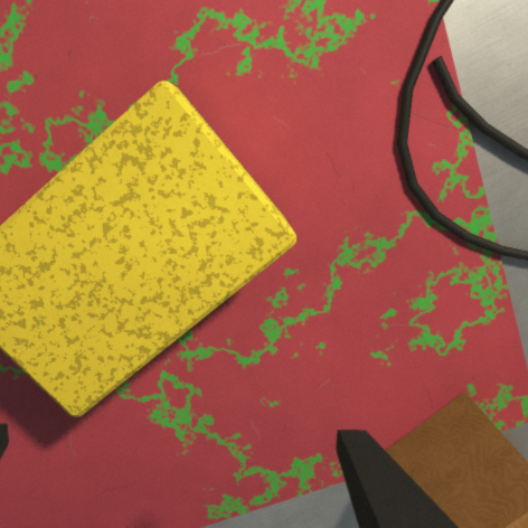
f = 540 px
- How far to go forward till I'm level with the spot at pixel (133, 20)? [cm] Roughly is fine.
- Looks like 11 cm.
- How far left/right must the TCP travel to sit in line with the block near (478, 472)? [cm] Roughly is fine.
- Around 11 cm right.
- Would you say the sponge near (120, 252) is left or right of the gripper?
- Left for the sponge near (120, 252).
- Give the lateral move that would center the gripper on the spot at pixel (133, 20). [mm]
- My estimate is 22 mm left.
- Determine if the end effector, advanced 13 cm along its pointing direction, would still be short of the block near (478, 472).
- nope
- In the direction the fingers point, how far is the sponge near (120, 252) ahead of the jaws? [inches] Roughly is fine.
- 3 in forward.
